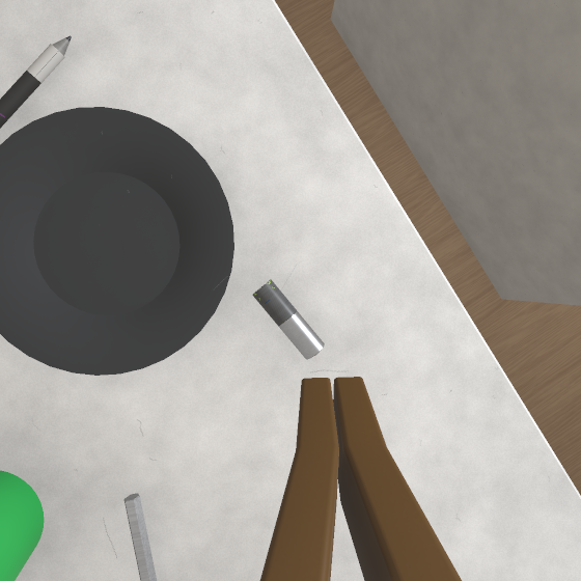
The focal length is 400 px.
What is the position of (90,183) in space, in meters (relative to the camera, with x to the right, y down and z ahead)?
(-0.115, -0.062, 0.228)

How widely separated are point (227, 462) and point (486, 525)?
0.168 m

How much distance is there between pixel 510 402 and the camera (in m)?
0.250

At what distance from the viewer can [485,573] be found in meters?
0.252

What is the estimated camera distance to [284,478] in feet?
0.798

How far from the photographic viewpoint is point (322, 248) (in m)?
0.241

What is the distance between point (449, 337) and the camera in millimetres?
246

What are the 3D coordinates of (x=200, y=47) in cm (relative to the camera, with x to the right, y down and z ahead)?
(-5.3, -14.3, 23.4)

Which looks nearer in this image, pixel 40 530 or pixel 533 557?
pixel 40 530

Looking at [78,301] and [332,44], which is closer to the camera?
[78,301]

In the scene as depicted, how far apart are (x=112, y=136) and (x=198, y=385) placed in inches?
5.93

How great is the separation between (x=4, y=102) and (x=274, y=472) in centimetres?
26.3

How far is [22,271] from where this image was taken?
0.735ft

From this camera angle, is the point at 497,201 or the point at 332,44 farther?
the point at 332,44

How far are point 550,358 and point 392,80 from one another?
0.745m

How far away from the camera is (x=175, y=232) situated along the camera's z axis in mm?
232

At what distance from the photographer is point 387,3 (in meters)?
0.705
